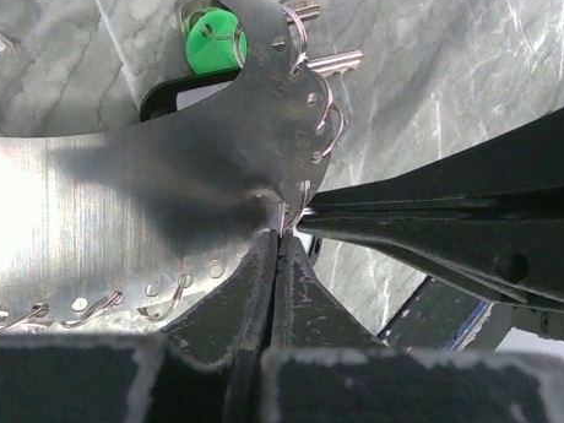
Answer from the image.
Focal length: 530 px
1. Estimate how far the point at (x=222, y=47) lies from the point at (x=533, y=10) in the physical scene. Give it in cm. Digits only.
17
2. Please report the distance between the lens and the point at (x=177, y=178). Give it in cm. Digits only.
15
3. Length of the straight line joining the point at (x=367, y=168) and the point at (x=256, y=123)? Give it in cm. Digits only.
9
4. distance camera the point at (x=533, y=10)
Give it in cm. Digits only.
25
5. Tell me the distance between the camera and the point at (x=367, y=168). Give it in cm. Digits only.
23
